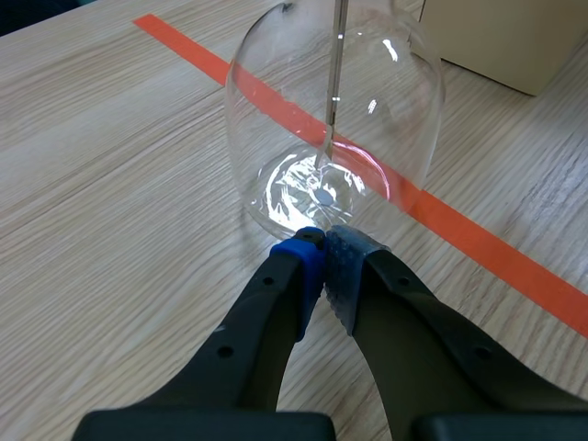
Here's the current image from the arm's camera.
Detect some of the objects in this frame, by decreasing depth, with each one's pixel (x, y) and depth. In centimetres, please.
- beige cardboard box: [521, 45]; 22.5 cm
- orange tape strip: [568, 303]; 16.0 cm

